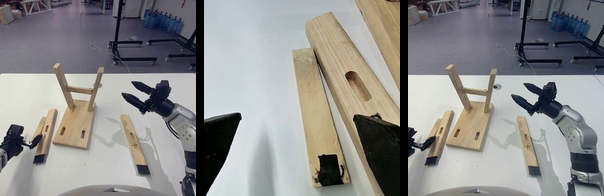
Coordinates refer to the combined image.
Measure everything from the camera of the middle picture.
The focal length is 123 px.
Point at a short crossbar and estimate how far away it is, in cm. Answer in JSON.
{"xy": [314, 122], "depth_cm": 10.2}
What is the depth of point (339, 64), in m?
0.115
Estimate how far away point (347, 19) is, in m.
0.176
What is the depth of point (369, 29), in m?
0.161
